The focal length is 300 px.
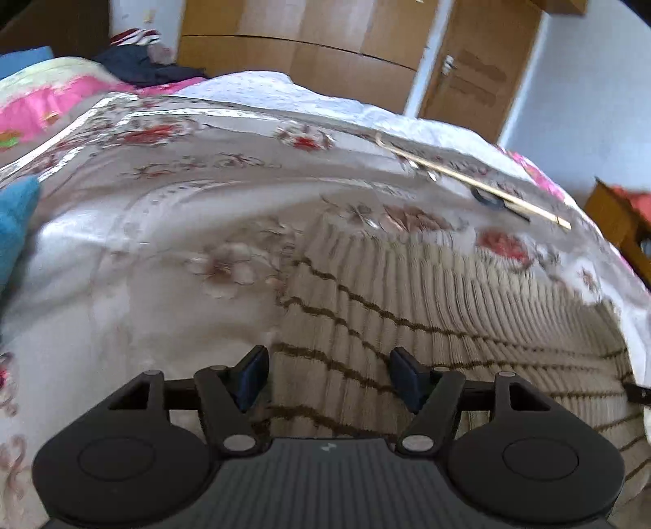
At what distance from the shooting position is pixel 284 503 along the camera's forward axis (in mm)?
43

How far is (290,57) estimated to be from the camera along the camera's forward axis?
5.093ft

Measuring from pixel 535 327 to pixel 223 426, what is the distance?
0.787ft

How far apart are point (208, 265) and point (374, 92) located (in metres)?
2.046

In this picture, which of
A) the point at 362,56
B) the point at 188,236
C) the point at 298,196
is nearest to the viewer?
the point at 188,236

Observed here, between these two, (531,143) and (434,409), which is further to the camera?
(531,143)

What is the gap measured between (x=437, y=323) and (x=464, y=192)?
0.420 metres

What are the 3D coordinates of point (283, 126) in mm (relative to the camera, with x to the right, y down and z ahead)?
(-77, -270, 474)

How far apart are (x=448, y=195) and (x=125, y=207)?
46.2cm

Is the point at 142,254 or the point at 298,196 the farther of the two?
the point at 298,196

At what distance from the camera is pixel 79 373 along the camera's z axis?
115mm

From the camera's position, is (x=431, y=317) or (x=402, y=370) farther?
(x=431, y=317)

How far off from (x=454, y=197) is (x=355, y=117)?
43.2 centimetres

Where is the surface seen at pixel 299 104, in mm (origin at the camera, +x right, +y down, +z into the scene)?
(-74, -466, 695)

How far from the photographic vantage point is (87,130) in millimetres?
370

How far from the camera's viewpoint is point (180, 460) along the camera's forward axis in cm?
4.9

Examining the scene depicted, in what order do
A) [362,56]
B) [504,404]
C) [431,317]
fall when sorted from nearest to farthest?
[504,404] → [431,317] → [362,56]

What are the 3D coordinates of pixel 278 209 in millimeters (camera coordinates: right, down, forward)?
(-46, -67, 271)

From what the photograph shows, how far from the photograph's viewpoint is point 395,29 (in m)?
1.418

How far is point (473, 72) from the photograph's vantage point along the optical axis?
6.450 ft

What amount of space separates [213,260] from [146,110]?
480 mm

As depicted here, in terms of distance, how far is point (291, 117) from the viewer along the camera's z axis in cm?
51.6

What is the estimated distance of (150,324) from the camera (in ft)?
0.505
